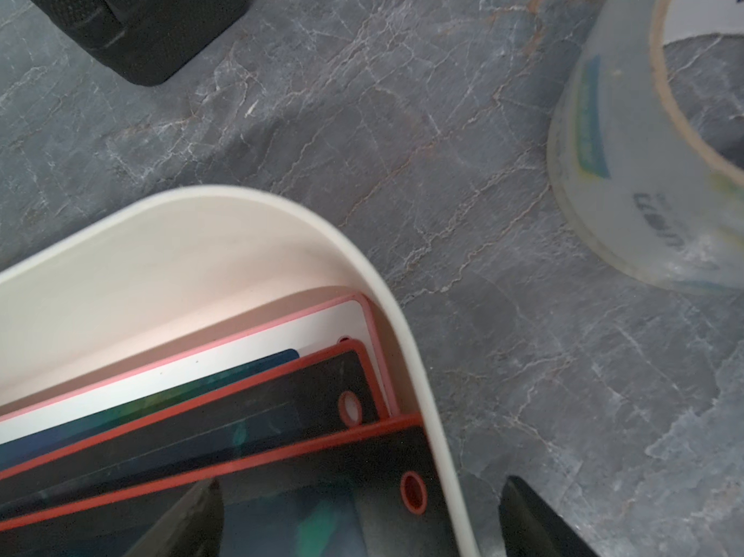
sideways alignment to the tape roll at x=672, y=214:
right 8 centimeters
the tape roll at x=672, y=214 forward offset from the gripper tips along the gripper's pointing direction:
3 centimeters
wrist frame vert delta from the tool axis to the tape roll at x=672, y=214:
up 7 centimeters
